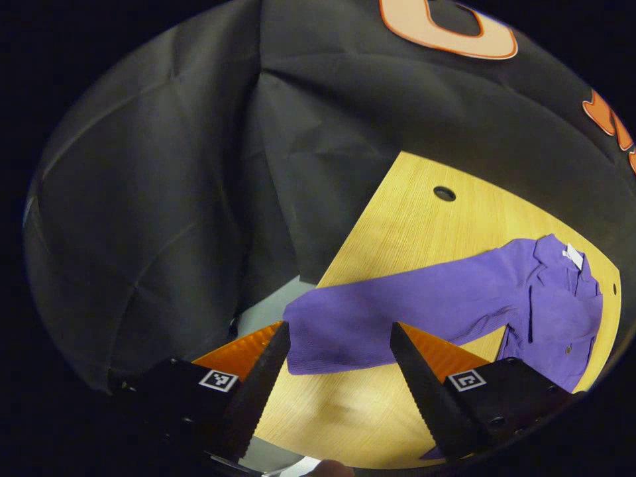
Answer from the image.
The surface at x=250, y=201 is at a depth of 82.7 cm.
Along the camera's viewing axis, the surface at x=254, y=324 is 110.0 cm out.
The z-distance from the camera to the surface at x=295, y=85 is 54.8 cm.
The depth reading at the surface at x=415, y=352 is 9.6 cm.
